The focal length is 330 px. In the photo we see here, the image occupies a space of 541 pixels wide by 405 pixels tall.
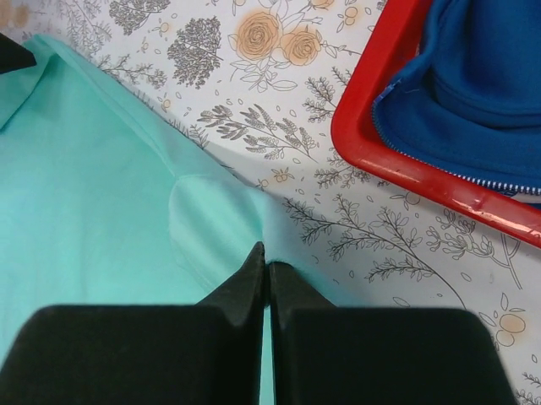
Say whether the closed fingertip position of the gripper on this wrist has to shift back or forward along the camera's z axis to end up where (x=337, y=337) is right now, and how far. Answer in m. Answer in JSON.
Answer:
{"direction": "back", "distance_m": 0.117}

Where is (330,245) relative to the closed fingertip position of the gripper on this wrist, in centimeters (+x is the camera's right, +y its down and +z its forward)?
(4.4, 0.9, 9.0)

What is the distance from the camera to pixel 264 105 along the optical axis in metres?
0.26

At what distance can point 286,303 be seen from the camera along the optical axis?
8.0cm

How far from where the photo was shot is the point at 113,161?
318 millimetres

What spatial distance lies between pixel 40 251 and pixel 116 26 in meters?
0.25

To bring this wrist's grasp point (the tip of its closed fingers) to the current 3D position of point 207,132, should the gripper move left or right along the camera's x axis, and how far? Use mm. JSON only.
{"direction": "left", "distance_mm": 52}

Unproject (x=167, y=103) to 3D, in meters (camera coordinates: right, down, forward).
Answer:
(-0.093, -0.093, 0.299)

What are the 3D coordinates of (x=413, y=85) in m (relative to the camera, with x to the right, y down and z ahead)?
(0.072, -0.061, 0.166)

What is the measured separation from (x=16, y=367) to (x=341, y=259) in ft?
0.72

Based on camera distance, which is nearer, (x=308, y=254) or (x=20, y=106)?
(x=308, y=254)

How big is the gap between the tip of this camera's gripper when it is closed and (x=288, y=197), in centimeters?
10.8

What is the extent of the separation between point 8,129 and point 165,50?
227mm

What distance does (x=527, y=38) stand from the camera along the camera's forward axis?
15.7cm

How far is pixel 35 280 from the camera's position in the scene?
354mm

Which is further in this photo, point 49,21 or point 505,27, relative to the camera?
point 49,21

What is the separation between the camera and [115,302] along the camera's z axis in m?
0.31

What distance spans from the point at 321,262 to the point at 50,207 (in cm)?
29.4

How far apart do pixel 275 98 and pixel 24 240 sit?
319 millimetres

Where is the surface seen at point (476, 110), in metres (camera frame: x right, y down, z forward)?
(0.105, -0.049, 0.168)

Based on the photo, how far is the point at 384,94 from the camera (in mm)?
153

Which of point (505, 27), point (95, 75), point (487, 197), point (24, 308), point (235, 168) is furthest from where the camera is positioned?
point (24, 308)

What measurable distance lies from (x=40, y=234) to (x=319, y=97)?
0.32 m

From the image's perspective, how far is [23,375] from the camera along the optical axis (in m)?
0.03

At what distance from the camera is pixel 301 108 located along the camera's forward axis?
25.0 centimetres

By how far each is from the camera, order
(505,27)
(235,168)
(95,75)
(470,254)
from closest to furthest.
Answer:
1. (505,27)
2. (470,254)
3. (235,168)
4. (95,75)

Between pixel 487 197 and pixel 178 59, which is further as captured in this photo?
pixel 178 59
